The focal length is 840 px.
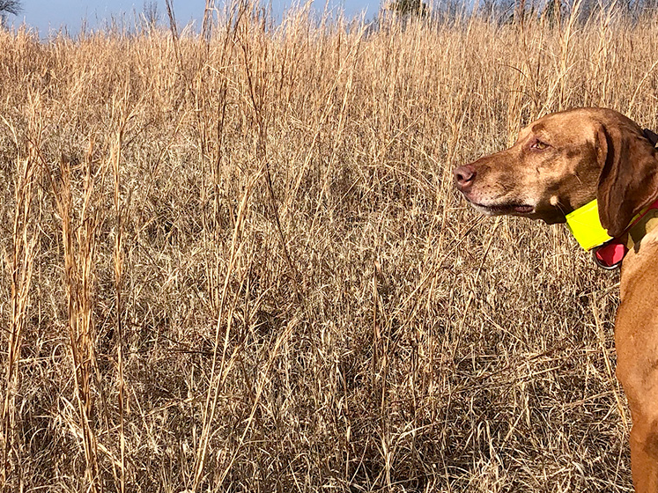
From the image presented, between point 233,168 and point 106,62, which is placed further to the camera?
point 106,62

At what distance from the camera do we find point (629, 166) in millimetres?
2325

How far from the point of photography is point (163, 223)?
16.0 ft

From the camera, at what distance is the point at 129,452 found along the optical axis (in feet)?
7.82

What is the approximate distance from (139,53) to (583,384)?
287 inches

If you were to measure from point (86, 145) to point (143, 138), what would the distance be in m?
4.45

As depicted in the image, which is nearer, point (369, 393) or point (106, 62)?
point (369, 393)

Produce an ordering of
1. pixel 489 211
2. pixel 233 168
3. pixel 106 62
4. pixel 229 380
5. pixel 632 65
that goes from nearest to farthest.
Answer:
pixel 489 211
pixel 229 380
pixel 233 168
pixel 632 65
pixel 106 62

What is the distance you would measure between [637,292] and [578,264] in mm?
1613

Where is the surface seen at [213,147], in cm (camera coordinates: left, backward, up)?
(68, -502, 58)

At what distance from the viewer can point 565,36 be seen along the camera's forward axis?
165 inches

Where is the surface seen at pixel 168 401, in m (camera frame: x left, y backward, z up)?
(0.57, -2.97, -0.55)

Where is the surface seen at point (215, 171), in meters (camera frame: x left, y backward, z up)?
(0.55, -4.12, 0.36)

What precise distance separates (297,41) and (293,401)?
379 centimetres

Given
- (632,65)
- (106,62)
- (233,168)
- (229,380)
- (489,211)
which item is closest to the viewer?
(489,211)

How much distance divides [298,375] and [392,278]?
0.91 metres

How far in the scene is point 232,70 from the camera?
4.98 metres

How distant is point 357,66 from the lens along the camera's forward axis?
6.86 metres

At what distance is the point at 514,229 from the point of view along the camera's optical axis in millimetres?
4214

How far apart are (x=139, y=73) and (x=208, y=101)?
3584 millimetres

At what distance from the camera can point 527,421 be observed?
9.37 ft

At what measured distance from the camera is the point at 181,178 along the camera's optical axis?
5280 millimetres

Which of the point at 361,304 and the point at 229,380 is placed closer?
the point at 229,380
